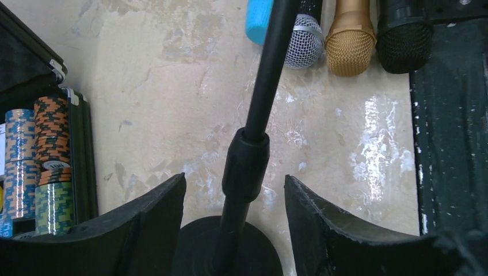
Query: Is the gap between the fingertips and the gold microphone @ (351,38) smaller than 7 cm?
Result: no
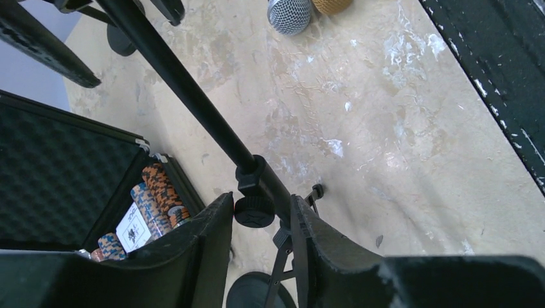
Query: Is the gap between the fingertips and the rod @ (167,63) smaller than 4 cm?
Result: no
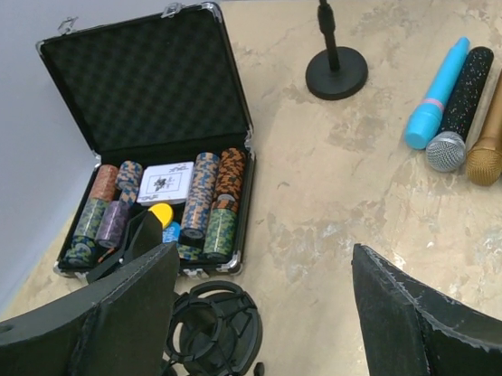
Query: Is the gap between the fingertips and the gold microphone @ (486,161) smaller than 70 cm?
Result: yes
